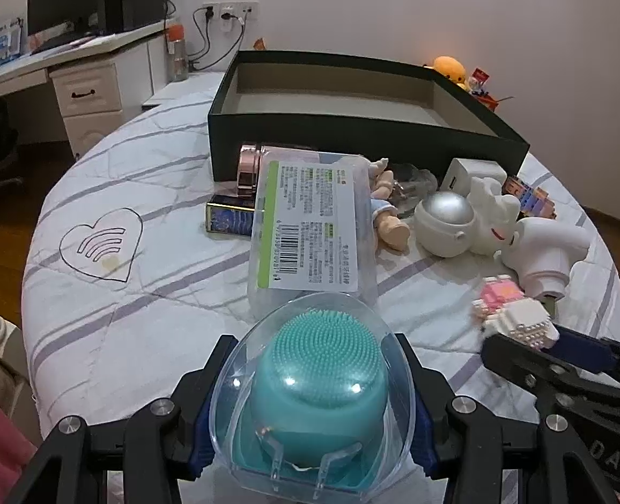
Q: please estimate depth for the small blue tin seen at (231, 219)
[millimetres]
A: 200 millimetres
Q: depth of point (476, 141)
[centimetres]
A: 24.0 centimetres
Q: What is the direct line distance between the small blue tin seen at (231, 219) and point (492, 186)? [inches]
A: 6.8 inches
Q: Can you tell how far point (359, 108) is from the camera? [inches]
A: 14.9 inches
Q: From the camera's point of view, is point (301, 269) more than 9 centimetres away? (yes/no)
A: yes
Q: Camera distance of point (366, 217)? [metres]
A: 0.163 metres
